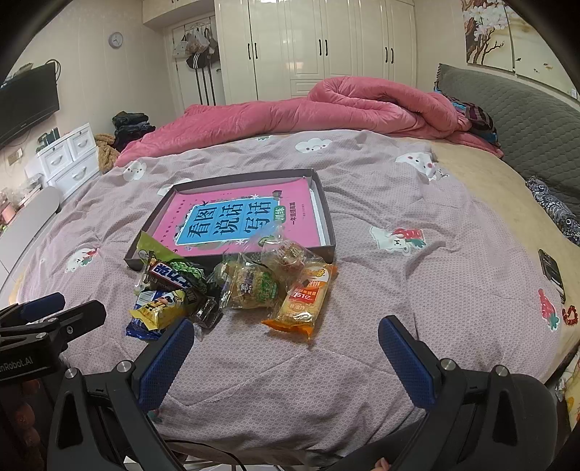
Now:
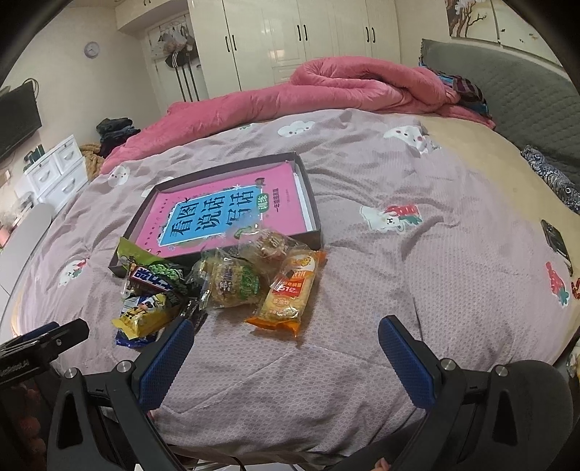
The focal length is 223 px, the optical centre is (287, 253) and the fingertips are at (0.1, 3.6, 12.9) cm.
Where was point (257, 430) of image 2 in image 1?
[264, 425]
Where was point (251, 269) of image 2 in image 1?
[270, 275]
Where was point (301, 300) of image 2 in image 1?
[315, 307]
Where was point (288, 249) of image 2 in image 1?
[306, 260]
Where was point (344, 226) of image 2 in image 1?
[355, 244]
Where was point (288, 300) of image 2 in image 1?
[304, 306]
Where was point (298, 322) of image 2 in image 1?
[311, 326]
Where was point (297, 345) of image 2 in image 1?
[308, 347]
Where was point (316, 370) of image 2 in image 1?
[323, 371]
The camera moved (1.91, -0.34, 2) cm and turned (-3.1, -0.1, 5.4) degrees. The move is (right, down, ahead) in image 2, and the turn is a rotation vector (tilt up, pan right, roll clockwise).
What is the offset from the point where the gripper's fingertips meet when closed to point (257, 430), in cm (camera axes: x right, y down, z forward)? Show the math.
Same point in image 1: (264, 425)
Lens distortion: too large to triangulate
Depth: about 14.3 cm
Right of the camera: about -2.5 cm
Down from the camera: about 15.0 cm
Offset = (right, down, depth) - fingertips = (-2.5, 15.0, 14.3) - (0.1, 3.6, 12.9) = (-2.6, 11.4, 1.4) cm
Between the fingers? no
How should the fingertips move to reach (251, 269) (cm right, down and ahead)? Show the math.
Same point in image 1: (270, 275)
Lens distortion: small
Without the rotation = (270, 275) rotated by (3.1, 0.1, -5.4) degrees = (272, 264)
Shift in x = 272 - 251 = 21 px
Pixels from centre = 272 - 287 = -15 px
Depth = (focal length * move right - pixels from centre * move ahead) / shift = (223 * 1.91 - (-15) * 2) / 21 = (425.93 - (-30)) / 21 = 455.93 / 21 = 21.7 cm
Right of the camera = (x - centre x) * depth / focal length = (251 - 287) * 21.7 / 223 = -3.5 cm
Down from the camera = (y - centre y) * depth / focal length = (269 - 253) * 21.7 / 223 = 1.6 cm
Offset = (right, down, depth) - fingertips = (-3.5, 1.6, 21.7) - (0.1, 3.6, 12.9) = (-3.6, -2.0, 8.8) cm
Between the fingers? no
